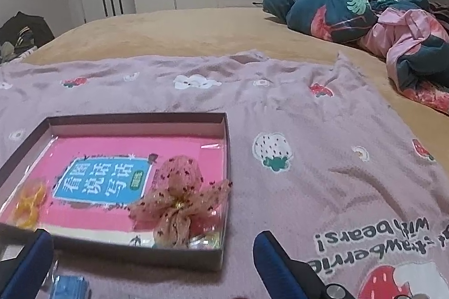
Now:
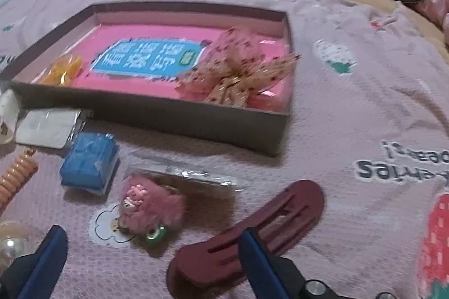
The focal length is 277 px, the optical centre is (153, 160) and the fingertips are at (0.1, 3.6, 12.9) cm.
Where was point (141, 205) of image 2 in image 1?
out of view
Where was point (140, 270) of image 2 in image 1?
out of view
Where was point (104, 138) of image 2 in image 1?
[76, 281]
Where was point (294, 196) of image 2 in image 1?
out of view
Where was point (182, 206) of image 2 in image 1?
out of view
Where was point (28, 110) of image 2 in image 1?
[6, 245]
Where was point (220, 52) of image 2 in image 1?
[164, 180]
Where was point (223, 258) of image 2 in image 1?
out of view
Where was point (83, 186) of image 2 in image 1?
out of view
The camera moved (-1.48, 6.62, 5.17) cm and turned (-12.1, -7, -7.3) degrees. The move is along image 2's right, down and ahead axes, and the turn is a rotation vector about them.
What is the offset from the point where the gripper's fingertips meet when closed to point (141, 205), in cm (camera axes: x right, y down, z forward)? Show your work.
Match in image 1: out of view, so can't triangulate
Depth by eye ≈ 15.1 cm
Right of the camera = (x - centre x) · depth / focal length = (141 - 153) · 15.1 / 277 = -0.7 cm
Down from the camera = (y - centre y) · depth / focal length = (205 - 160) · 15.1 / 277 = 2.5 cm
From the fingertips = (right, down, depth) - fingertips = (-0.7, 2.5, 15.1) - (0.1, 3.6, 12.9) = (-0.8, -1.1, 2.2) cm
If I closed now, would that point be between the fingertips? no
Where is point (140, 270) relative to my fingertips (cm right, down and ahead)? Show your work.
Match in image 1: out of view, so can't triangulate
Depth by eye ≈ 14.8 cm
Right of the camera ≈ -0.7 cm
Down from the camera ≈ 6.2 cm
From the fingertips = (right, down, depth) - fingertips = (-0.7, 6.2, 14.8) - (0.1, 3.6, 12.9) = (-0.8, 2.6, 1.9) cm
If I closed now, would that point be between the fingertips? no
